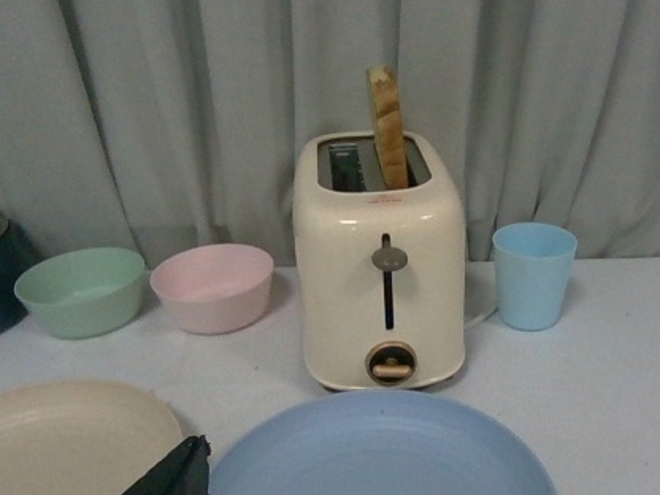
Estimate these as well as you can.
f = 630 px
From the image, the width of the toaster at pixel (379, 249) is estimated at 13 centimetres.
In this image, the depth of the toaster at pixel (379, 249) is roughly 44 centimetres.
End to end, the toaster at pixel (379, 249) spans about 19 centimetres.
